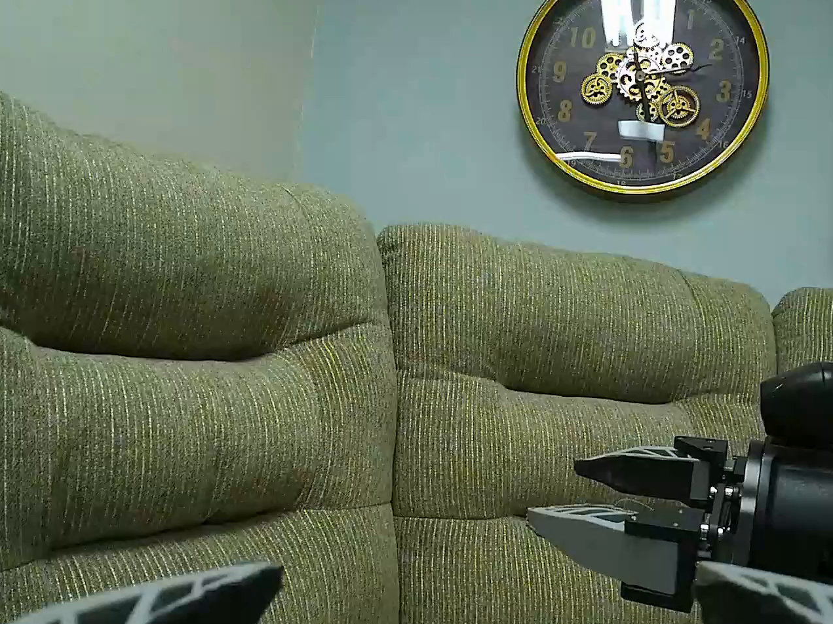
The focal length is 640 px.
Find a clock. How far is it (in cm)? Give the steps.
Pixel: (640, 71)
Edge pixels: (516, 75), (767, 75)
Size in pixels = 767 − 516 = 251 px
Real size ≈ 58.4 cm
Distance = focal length × real size ÷ size in pixels = 640 × 58.4 ÷ 251 = 148.9 cm
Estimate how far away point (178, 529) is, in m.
0.672
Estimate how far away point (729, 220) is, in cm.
144.4
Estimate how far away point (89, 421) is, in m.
0.579
